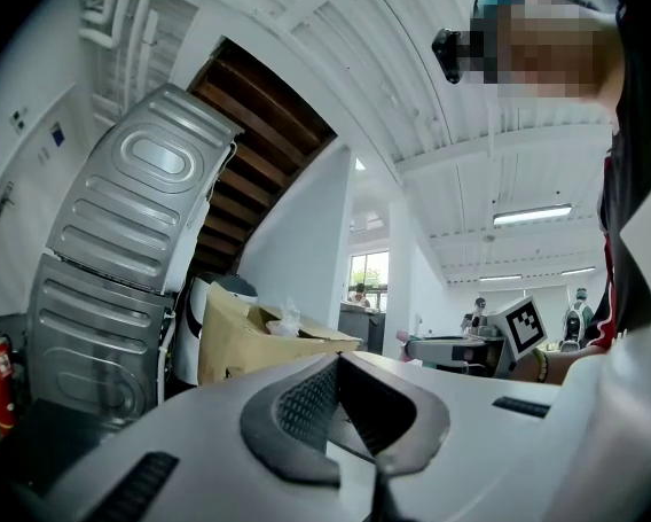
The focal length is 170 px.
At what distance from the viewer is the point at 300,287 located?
50.14 inches

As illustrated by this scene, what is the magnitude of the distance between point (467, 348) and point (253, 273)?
2.070 meters

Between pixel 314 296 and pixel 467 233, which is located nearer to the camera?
pixel 314 296

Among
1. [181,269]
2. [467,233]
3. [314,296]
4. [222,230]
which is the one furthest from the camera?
[467,233]

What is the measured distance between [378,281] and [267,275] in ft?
7.158

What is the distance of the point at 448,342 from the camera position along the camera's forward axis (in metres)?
0.179

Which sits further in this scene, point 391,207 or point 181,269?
point 391,207

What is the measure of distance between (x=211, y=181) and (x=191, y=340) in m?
1.066

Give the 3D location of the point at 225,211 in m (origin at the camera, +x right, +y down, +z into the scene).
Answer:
(-1.095, -0.547, 1.729)

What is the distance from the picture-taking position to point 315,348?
57.9 centimetres

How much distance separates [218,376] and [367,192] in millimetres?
2455

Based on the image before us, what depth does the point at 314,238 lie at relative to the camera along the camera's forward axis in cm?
137.5

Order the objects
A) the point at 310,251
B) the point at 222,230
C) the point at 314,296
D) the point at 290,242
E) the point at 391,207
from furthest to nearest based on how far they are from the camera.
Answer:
the point at 391,207 → the point at 222,230 → the point at 290,242 → the point at 310,251 → the point at 314,296

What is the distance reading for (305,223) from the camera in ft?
5.091

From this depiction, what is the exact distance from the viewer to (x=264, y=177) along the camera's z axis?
1625 millimetres

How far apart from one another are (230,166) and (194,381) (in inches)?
73.20

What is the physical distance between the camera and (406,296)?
61.92 inches

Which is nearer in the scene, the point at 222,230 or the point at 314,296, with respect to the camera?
the point at 314,296

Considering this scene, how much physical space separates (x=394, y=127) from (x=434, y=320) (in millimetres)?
5030

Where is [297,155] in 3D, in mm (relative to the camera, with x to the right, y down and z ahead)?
(-284, -1053, 1583)

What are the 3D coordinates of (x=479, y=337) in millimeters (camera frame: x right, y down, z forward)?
(218, 107, 180)

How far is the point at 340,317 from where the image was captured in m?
1.278

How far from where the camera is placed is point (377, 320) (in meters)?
1.774
